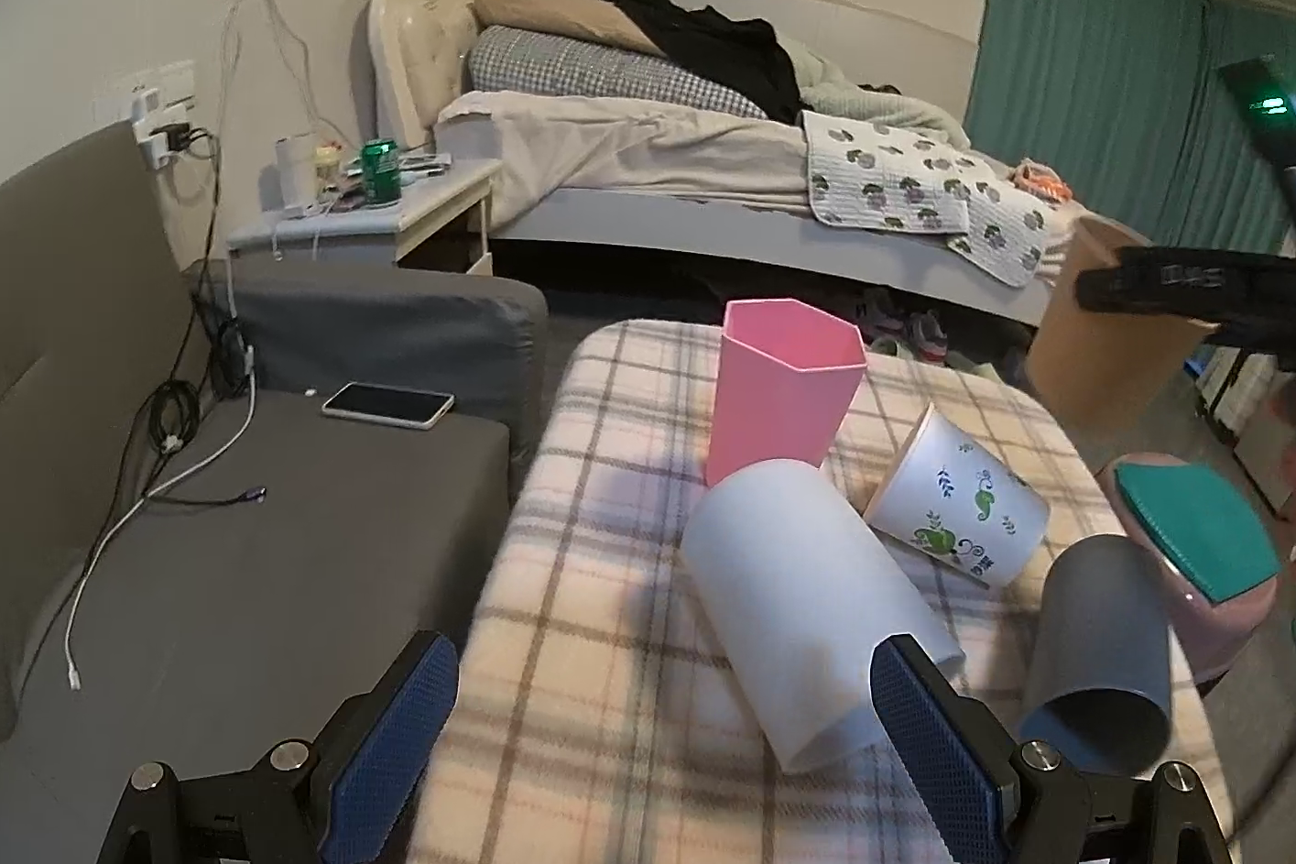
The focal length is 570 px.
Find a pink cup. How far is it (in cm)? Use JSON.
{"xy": [777, 393], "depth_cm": 22.3}
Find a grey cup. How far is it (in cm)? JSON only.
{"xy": [1113, 732], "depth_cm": 17.1}
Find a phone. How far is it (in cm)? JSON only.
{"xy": [360, 401], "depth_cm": 63.2}
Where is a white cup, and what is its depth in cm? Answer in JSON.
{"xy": [950, 500], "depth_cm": 23.2}
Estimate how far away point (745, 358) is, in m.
0.22
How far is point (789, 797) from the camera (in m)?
0.18
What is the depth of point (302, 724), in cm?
34.8
